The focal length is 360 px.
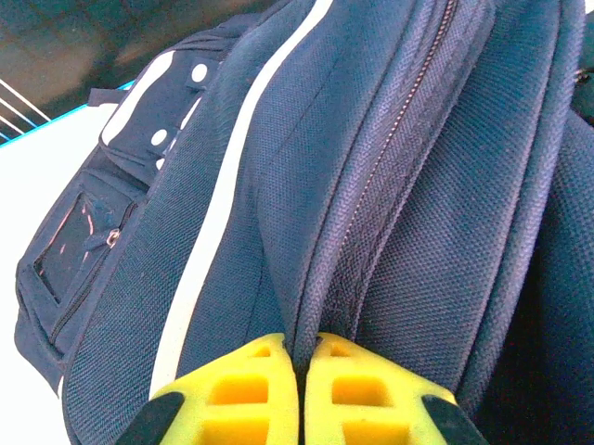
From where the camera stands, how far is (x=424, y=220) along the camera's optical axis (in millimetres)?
82

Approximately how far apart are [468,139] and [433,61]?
19 millimetres

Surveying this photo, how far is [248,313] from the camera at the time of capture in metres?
0.11

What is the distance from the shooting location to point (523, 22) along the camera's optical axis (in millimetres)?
81

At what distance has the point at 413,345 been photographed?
0.258ft

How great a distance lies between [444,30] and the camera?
79 millimetres

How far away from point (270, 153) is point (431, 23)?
0.166 feet

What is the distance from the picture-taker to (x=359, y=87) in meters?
0.08

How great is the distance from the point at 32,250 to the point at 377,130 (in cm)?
41.0

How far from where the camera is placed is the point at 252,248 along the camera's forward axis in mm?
115

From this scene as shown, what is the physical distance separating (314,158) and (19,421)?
393 mm

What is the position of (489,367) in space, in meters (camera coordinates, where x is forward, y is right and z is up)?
(0.072, 0.039, -0.029)

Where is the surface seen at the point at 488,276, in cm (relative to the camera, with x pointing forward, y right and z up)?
(7.2, 3.9, -1.1)

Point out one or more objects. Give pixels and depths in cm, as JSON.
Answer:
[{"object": "backpack", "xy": [278, 185], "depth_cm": 9.8}]

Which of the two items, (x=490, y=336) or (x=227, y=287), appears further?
(x=227, y=287)

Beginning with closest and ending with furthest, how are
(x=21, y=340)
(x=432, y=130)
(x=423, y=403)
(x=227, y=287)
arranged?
(x=423, y=403) → (x=432, y=130) → (x=227, y=287) → (x=21, y=340)

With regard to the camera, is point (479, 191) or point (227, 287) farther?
point (227, 287)

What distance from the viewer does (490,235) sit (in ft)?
0.24
